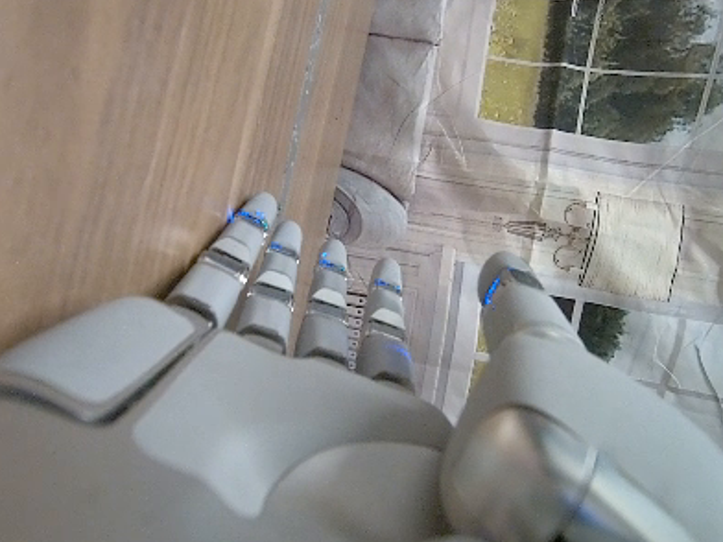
measured depth of the point at (561, 166): 0.522 m
closer to viewer the point at (111, 288) vs the point at (646, 338): the point at (111, 288)
depth of the point at (508, 10): 0.528 m
depth separation the point at (253, 168) to the point at (681, 181): 0.332 m
